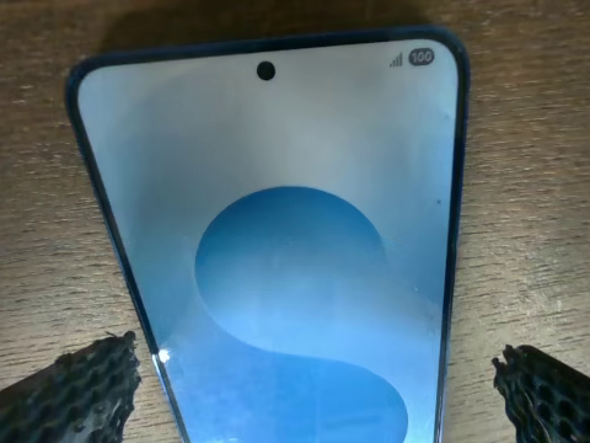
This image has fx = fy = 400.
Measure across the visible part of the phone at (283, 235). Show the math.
Real size ≈ 8.0 cm
Opposite edges: (111, 235), (456, 235)
Size in pixels = 456 − 111 = 345 px
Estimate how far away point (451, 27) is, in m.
0.083
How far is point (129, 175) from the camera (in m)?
0.083
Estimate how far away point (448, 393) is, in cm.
12.8
